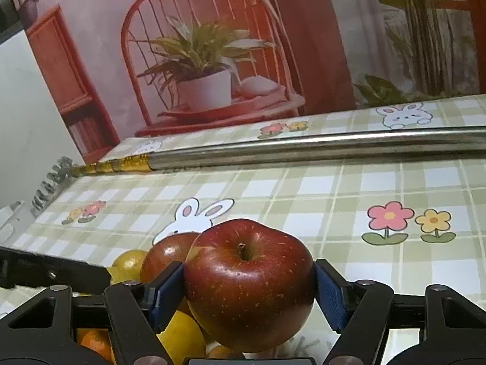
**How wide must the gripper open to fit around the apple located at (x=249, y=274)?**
5.5 cm

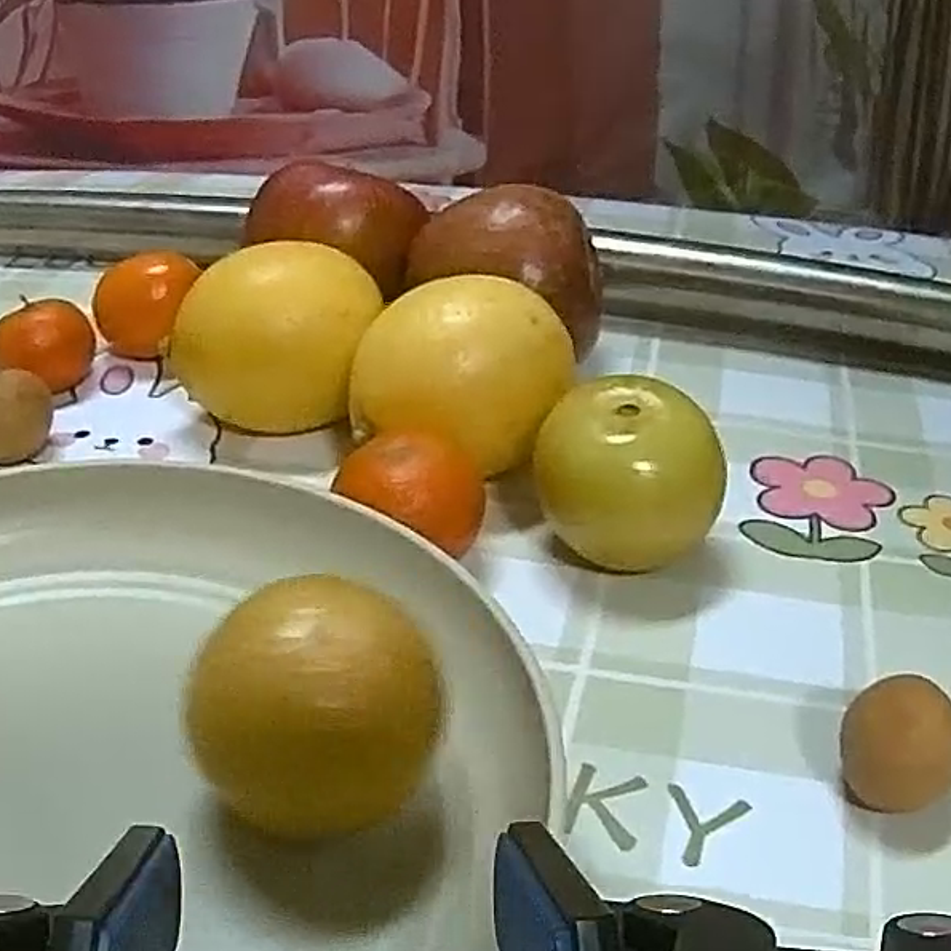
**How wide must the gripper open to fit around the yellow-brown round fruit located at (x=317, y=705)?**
4.4 cm

